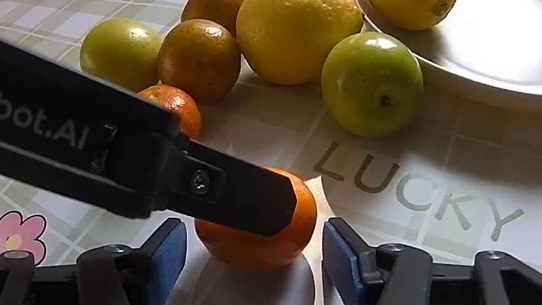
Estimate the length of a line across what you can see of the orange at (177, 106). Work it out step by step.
Actual size ~ 2.9 cm
Endpoints: (153, 86), (201, 126)
Size in pixels = sqrt((201 - 153)**2 + (126 - 86)**2) = 62 px
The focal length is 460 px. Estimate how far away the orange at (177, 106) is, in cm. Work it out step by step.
Distance from the camera = focal length * actual size / size in pixels = 460 * 2.9 / 62 = 21.5 cm
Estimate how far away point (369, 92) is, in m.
0.177
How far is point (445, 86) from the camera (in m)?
0.191
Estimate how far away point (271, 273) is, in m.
0.158
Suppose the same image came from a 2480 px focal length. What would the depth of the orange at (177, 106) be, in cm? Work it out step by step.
Distance from the camera = focal length * actual size / size in pixels = 2480 * 2.9 / 62 = 116.0 cm
